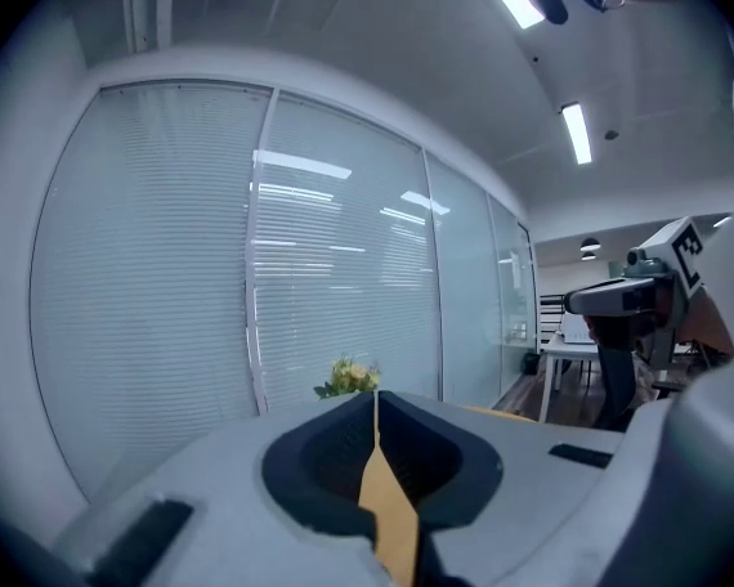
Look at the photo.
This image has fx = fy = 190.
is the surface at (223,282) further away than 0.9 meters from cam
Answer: No.
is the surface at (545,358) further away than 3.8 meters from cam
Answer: No.
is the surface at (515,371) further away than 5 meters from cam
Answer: No.
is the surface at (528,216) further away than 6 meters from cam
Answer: No.
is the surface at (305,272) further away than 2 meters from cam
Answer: No.
